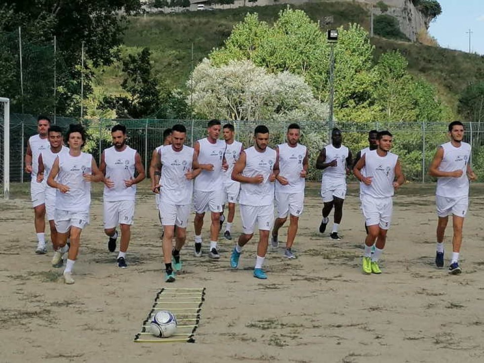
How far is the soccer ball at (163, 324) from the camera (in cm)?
841.4
